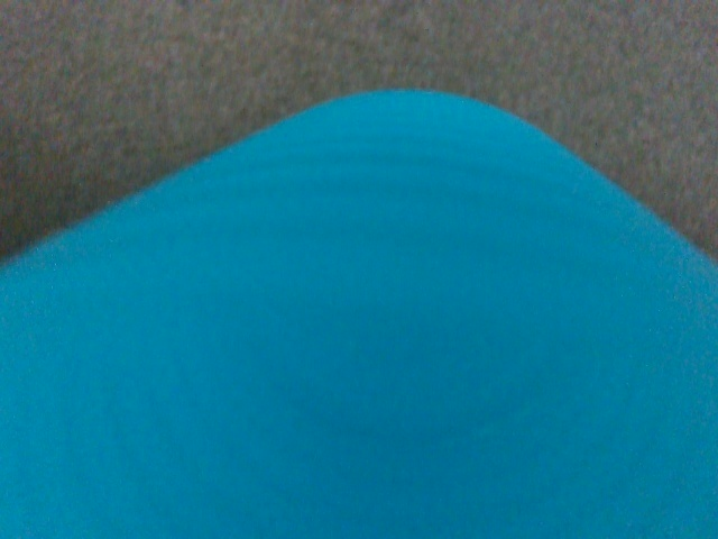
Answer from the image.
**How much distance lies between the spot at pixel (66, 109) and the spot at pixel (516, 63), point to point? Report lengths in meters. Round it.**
About 0.07 meters, straight-line.

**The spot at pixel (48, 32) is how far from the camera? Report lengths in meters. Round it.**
Somewhere near 0.11 meters.

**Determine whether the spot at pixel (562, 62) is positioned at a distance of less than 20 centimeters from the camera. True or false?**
true

